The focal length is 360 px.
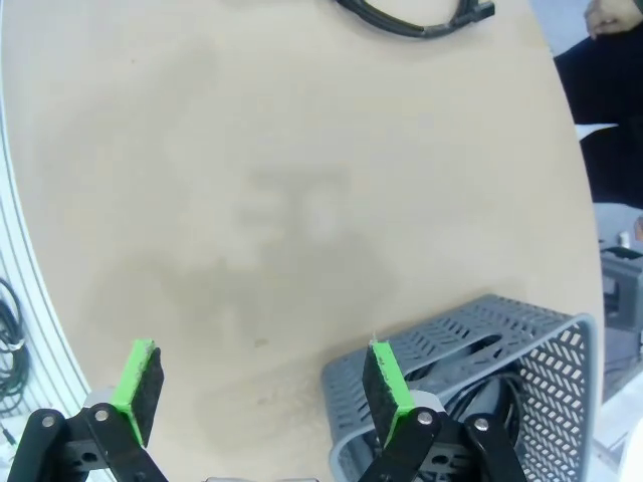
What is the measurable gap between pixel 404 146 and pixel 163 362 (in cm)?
29.4

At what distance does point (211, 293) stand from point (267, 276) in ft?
0.168

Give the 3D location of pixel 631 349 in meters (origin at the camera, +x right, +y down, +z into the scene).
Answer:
(1.723, 0.556, 1.454)

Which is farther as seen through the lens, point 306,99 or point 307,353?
point 307,353

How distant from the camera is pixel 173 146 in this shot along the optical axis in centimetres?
28.6

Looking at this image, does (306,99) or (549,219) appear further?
(549,219)

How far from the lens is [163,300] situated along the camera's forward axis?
0.299m

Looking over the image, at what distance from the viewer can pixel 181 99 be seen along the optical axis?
0.283 meters

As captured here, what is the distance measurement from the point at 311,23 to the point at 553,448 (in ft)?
1.640

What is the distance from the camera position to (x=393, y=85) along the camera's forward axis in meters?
0.308

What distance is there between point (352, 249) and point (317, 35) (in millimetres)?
197

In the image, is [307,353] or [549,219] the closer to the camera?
[307,353]

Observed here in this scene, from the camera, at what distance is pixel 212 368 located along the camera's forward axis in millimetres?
311

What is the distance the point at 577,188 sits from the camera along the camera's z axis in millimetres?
350

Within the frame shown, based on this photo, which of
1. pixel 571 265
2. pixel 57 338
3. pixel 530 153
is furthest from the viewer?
pixel 57 338

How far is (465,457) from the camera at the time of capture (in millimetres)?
83

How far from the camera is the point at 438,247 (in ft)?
1.085

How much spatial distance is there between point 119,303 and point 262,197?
162 mm

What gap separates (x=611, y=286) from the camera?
1239 millimetres

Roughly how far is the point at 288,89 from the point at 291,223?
0.117 metres

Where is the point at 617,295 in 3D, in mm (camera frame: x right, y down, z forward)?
(1286, 199, 1216)

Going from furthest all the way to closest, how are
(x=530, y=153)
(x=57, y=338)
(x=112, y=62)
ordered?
(x=57, y=338) → (x=530, y=153) → (x=112, y=62)

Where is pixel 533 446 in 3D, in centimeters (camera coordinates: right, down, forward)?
(25.6, 23.7, 34.5)
